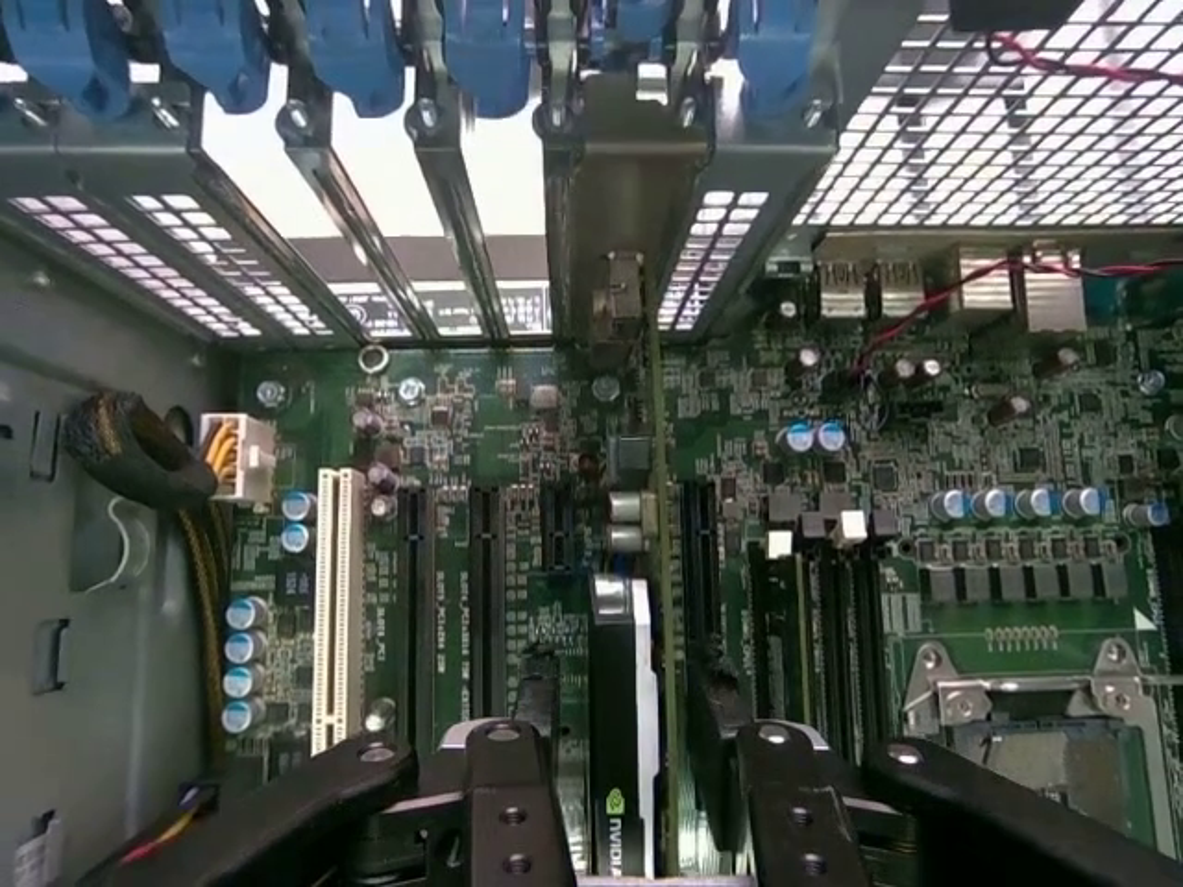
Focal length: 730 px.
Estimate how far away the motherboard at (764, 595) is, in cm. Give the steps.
Physical size ≈ 27.4 cm
Edge pixels: (241, 595), (1170, 595)
Apparent size = 1170 - 241 = 929 px
Depth = focal length * physical size / apparent size = 730 * 27.4 / 929 = 21.5 cm
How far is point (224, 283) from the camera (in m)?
0.17
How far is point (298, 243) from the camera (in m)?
0.15
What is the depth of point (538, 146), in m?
0.12
